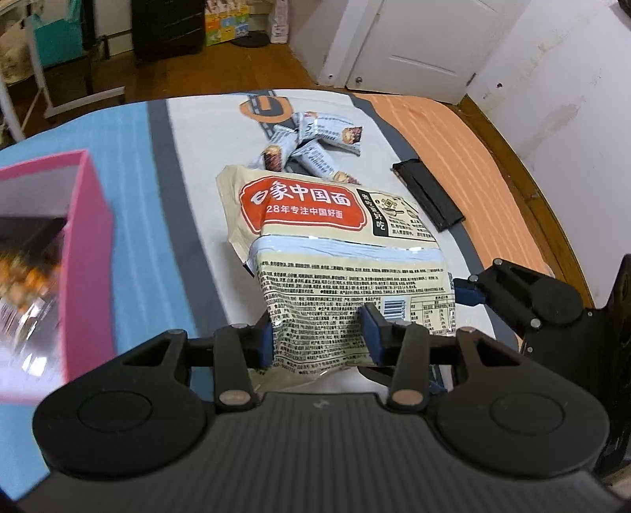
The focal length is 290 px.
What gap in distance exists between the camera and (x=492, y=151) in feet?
4.939

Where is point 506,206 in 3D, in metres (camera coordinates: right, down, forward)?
(0.342, -0.067, 0.455)

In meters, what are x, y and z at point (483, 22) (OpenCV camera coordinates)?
(0.857, -1.153, 1.023)

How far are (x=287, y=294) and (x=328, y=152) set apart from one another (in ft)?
0.960

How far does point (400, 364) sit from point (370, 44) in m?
1.387

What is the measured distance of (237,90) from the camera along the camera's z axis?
1.090 m

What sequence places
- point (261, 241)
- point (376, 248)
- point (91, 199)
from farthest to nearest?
point (91, 199), point (376, 248), point (261, 241)

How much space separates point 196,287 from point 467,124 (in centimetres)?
183.8

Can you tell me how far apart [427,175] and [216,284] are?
325 mm

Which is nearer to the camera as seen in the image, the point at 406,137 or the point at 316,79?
the point at 406,137

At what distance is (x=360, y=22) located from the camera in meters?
0.971

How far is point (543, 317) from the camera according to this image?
145mm

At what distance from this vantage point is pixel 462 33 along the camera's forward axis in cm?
108.2

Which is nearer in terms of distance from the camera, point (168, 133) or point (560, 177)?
point (168, 133)

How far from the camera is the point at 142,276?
25.4cm

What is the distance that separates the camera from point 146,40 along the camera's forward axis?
0.931 m

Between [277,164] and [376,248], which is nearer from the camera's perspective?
[376,248]

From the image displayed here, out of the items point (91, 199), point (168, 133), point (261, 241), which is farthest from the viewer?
point (168, 133)

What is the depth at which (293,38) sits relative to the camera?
1.321m

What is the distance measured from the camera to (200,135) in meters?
0.357

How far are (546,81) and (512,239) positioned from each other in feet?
4.479

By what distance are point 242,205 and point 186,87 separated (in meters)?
1.186

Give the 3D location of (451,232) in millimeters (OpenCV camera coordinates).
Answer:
(183, -16, 379)
